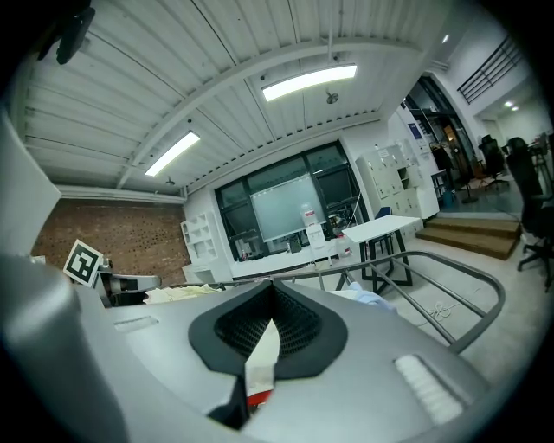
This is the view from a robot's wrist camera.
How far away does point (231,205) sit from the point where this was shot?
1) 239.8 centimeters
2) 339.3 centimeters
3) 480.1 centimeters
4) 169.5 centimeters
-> 2
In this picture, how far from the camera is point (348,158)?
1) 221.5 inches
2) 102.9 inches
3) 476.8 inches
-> 2
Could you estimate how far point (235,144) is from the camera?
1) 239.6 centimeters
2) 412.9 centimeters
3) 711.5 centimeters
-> 1
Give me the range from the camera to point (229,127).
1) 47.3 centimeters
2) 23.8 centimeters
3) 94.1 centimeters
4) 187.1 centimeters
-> 4
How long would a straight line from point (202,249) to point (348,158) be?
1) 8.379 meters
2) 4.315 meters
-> 2
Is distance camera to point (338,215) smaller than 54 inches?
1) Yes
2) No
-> 2
